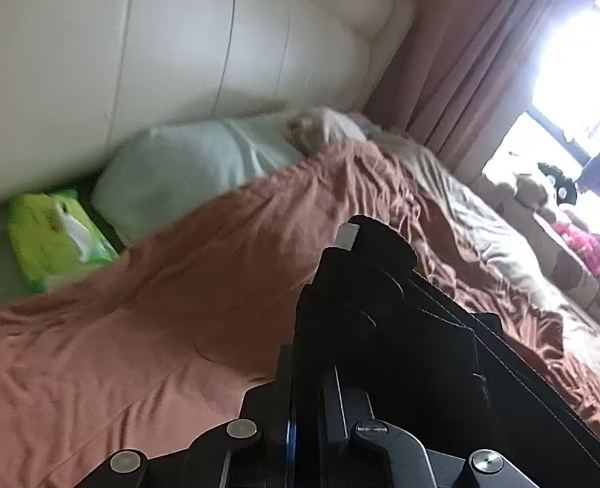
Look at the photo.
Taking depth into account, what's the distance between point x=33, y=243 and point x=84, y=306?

0.084 m

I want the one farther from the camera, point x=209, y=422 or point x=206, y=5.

point x=206, y=5

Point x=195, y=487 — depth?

0.059 m

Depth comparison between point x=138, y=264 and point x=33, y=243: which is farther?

point x=138, y=264

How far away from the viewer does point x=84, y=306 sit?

0.319 m

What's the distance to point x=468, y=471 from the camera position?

0.062 m

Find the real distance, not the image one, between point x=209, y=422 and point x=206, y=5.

0.521 m

